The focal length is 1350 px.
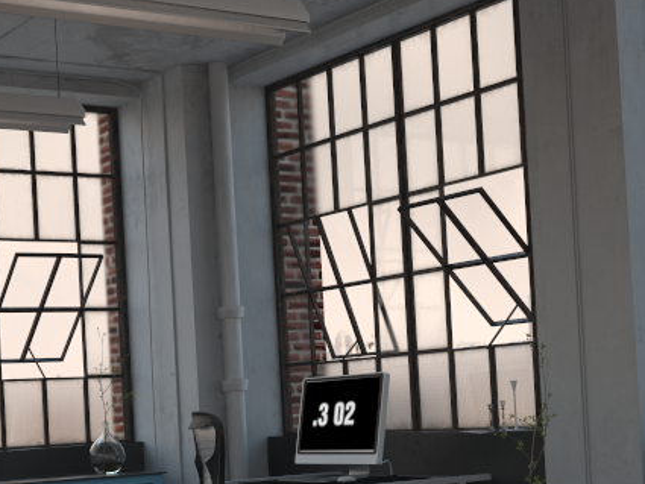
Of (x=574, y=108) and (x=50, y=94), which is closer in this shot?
(x=574, y=108)

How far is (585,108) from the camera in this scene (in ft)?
21.2

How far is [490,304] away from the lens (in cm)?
761

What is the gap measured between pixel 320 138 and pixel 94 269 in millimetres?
1665

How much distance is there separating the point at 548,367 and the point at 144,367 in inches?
126

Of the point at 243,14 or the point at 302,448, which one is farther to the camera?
the point at 302,448

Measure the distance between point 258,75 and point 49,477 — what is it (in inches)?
112

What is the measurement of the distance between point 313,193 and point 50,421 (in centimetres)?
223

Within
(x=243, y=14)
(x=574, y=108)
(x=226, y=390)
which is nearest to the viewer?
(x=243, y=14)

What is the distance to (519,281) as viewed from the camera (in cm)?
732

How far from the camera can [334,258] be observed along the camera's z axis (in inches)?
325

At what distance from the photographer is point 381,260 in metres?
8.01

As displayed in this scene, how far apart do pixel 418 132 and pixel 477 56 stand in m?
0.57

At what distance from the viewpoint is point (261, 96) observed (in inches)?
351

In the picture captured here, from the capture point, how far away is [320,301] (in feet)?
27.9

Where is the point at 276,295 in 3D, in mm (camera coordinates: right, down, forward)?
(-296, 343, 8754)

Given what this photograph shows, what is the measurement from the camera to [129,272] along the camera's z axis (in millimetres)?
9000

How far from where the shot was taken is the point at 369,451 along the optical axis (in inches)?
272

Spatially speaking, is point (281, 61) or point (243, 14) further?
point (281, 61)

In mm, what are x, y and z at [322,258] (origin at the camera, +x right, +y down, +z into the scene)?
(-5, 105, 8343)

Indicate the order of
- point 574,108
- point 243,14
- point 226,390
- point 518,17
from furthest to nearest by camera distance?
1. point 226,390
2. point 518,17
3. point 574,108
4. point 243,14

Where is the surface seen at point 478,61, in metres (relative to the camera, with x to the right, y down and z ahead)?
(0.81, -0.94, 7.46)

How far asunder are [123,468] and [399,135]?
2814 millimetres
